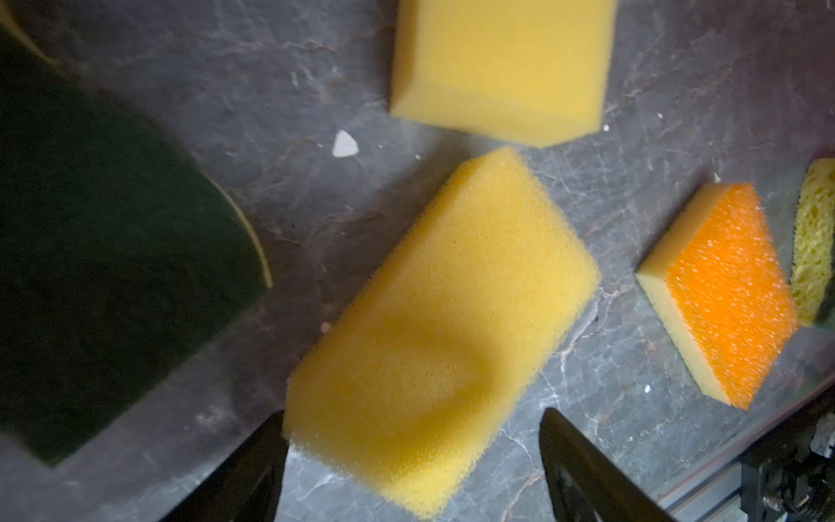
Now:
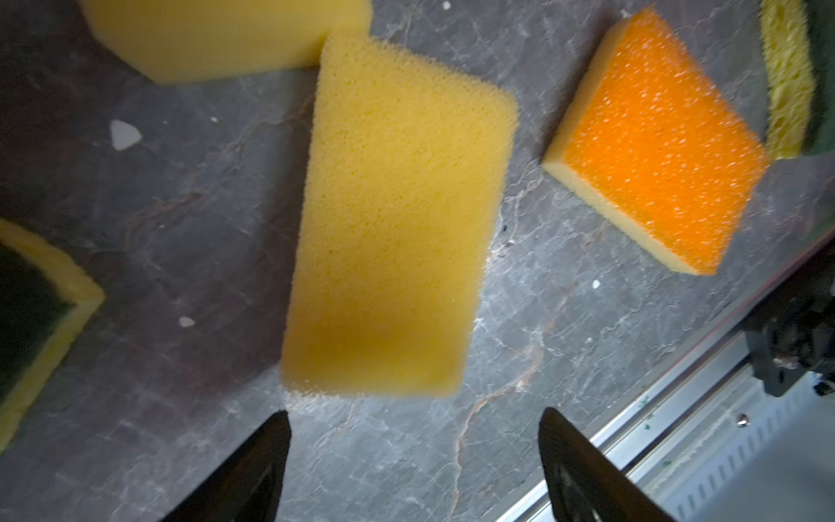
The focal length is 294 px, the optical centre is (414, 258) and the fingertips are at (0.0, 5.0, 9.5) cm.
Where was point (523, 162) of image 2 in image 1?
[623, 267]
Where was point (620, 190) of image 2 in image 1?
[701, 317]
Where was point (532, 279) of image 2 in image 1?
[604, 370]
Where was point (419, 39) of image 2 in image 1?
[581, 146]
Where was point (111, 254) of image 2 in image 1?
[291, 245]
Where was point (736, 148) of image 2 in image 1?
[779, 307]
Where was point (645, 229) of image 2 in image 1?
[704, 354]
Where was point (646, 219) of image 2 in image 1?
[711, 347]
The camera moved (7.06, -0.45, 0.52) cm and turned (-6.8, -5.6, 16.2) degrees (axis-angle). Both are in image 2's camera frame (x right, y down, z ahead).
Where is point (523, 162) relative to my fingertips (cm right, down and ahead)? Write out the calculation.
Same point in image 1: (623, 267)
Lens distortion: small
Without the rotation = (623, 267) rotated by (6.8, 5.6, -16.2) degrees = (662, 163)
Disparity in x = 662 - 523 = 139 px
Pixels from centre = 662 - 414 = 248 px
Depth = (focal length × move right - pixels from centre × move ahead) / disparity = (294 × 7.06 - 248 × 0.52) / 139 = (2075.64 - 128.96) / 139 = 1946.68 / 139 = 14.0 cm
Right of the camera ≈ 5.2 cm
Down from the camera ≈ -4.3 cm
Offset = (right, down, depth) - fingertips = (5.2, -4.3, 14.0) - (0.0, 5.0, 9.5) = (5.2, -9.3, 4.5) cm
Between the fingers? no
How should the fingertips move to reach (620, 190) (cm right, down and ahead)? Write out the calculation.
Same point in image 1: (701, 317)
Lens distortion: small
Without the rotation = (701, 317) rotated by (6.8, 5.6, -16.2) degrees = (764, 191)
Disparity in x = 764 - 620 = 144 px
Pixels from centre = 764 - 414 = 350 px
Depth = (focal length × move right - pixels from centre × move ahead) / disparity = (294 × 7.06 - 350 × 0.52) / 144 = (2075.64 - 182) / 144 = 1893.64 / 144 = 13.2 cm
Right of the camera ≈ 9.3 cm
Down from the camera ≈ -2.9 cm
Offset = (right, down, depth) - fingertips = (9.3, -2.9, 13.2) - (0.0, 5.0, 9.5) = (9.3, -7.9, 3.7) cm
Between the fingers? no
